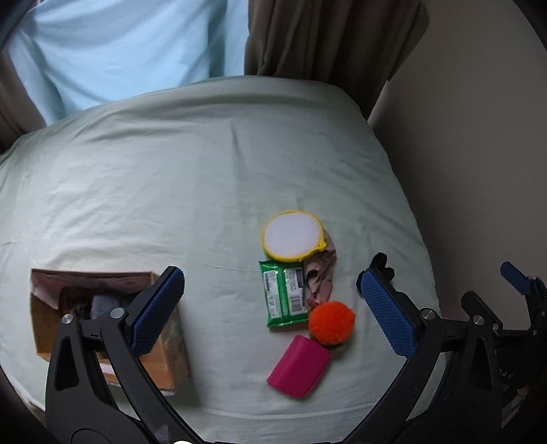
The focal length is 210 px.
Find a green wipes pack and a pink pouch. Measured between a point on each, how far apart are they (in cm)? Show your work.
Green wipes pack: pixel (284, 293), depth ≈ 30.9 cm
Pink pouch: pixel (299, 366), depth ≈ 24.3 cm
Offset across the image ≈ 9.8 cm
Depth offset = 30.9 - 24.3 = 6.6 cm
Total distance = √(offset across the image² + depth offset²) = √(9.8² + 6.6²) = 11.8 cm
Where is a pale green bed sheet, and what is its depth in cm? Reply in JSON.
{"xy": [171, 191], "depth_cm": 39.4}
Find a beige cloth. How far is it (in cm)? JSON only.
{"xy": [321, 277], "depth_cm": 32.9}
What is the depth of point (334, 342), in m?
0.255
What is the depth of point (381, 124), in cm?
69.7
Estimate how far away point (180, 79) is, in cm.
65.7
